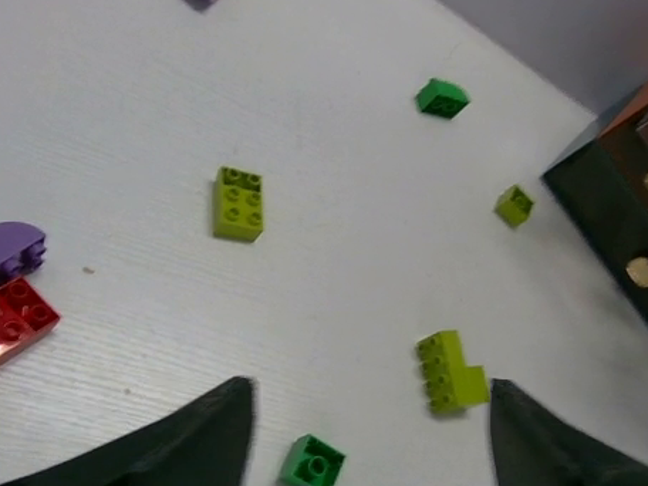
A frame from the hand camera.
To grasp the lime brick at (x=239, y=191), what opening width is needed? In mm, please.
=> 33 mm
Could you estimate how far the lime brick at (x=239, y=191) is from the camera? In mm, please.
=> 405 mm
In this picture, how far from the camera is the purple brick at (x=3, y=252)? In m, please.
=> 0.294 m
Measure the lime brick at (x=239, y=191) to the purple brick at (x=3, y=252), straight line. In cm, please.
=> 15.8 cm
